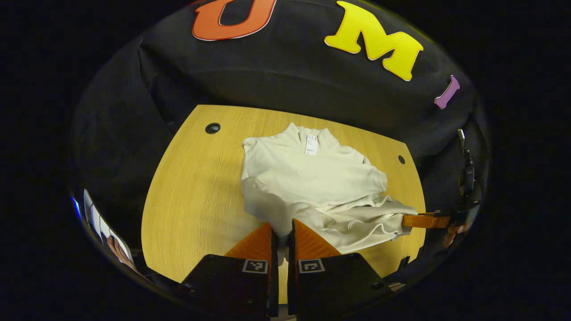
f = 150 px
Q1. What depth does the camera see point (313, 248) at?
A1. about 0.087 m

Q2. The yellow wood-grain counter at (192, 196) vs point (324, 253): how much deeper into the scene is the first?
A2. about 0.214 m

Q3. Is point (279, 66) or point (309, 90) the nearer one?
A3. point (279, 66)

Q4. Which is at a greater distance from the camera, point (311, 252) or point (379, 123)?
A4. point (379, 123)

Q5. Tell me how far it is between point (311, 252) and the yellow wood-grain counter at (192, 196).
A5. about 0.327 m

Q6. Camera distance of point (334, 107)?
A6. about 0.475 m

Q7. Between point (324, 253) and point (313, 248), how far is it?
A7. about 0.011 m

